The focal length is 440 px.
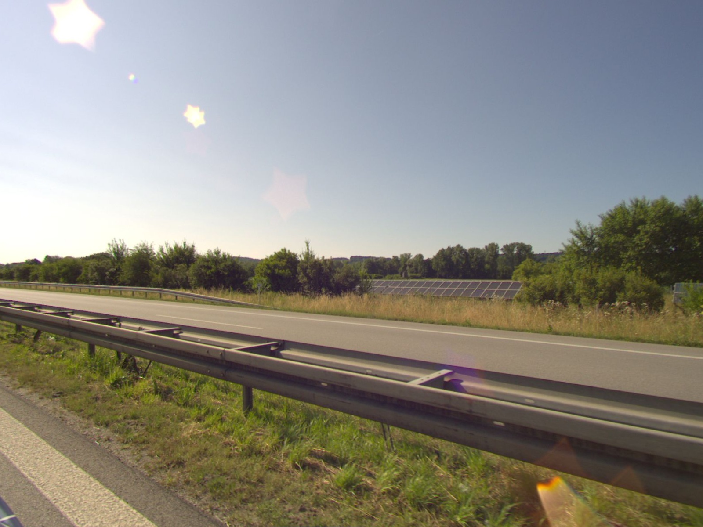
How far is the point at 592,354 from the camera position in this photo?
382 inches

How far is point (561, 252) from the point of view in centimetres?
7636

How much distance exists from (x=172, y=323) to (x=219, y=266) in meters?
27.1

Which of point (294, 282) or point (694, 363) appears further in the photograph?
point (294, 282)

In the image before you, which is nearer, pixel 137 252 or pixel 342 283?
pixel 342 283

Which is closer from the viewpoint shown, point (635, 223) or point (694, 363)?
point (694, 363)

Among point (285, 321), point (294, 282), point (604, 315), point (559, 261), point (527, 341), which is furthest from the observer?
point (559, 261)

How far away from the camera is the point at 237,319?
16005 mm

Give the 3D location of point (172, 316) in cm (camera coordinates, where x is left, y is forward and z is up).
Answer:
(702, 1665, -202)

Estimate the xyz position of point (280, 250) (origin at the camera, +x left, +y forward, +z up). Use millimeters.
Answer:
(5956, 36138, 1032)

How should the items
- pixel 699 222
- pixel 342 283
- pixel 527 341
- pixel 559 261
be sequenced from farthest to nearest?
pixel 559 261, pixel 699 222, pixel 342 283, pixel 527 341

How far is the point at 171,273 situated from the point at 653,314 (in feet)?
132

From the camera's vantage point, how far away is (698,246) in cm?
6375

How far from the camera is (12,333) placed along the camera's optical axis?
9.84m

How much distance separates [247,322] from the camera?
49.2 feet

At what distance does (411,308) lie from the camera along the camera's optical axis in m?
23.1

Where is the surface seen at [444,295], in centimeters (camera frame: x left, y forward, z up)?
(-786, 3817, -263)

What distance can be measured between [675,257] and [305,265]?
59.3 meters

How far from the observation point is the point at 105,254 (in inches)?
2156

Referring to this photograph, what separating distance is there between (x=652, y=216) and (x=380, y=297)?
58679 mm

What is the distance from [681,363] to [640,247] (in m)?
69.3

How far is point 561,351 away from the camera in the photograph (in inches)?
387

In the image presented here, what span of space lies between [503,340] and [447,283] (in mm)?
36066
